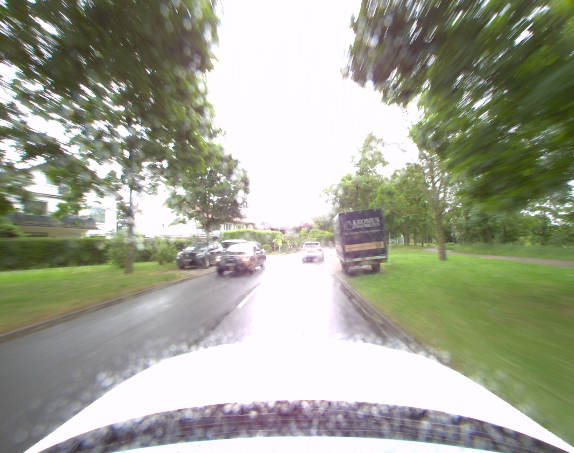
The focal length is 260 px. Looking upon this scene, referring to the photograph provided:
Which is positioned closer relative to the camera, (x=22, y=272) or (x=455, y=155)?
(x=455, y=155)

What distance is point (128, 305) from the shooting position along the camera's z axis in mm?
6654

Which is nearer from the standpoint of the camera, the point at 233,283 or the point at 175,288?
the point at 175,288

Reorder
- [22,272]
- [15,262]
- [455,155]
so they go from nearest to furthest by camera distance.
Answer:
[455,155] → [22,272] → [15,262]

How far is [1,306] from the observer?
19.0 feet

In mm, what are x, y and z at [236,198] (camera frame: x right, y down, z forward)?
(-3969, -2076, 20379)

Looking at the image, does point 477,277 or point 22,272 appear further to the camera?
point 22,272

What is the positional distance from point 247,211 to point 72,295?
16722 mm

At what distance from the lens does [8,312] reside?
530cm

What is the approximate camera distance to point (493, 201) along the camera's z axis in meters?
5.46

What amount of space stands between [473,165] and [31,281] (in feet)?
44.6

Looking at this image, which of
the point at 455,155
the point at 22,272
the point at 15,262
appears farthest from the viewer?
the point at 15,262

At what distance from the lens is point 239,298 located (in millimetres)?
7117

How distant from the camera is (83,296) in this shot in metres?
6.89

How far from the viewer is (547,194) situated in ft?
16.8

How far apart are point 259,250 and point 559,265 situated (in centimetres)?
1473

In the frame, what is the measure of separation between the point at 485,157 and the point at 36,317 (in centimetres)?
875

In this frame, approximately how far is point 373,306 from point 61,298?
7.83 m

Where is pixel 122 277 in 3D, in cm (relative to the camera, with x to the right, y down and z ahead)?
(-681, 212, 1068)

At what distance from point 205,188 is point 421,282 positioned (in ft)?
67.3

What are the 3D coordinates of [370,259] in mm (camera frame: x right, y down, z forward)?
(3532, 1386, 10817)

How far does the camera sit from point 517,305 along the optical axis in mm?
4703

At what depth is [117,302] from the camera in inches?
270
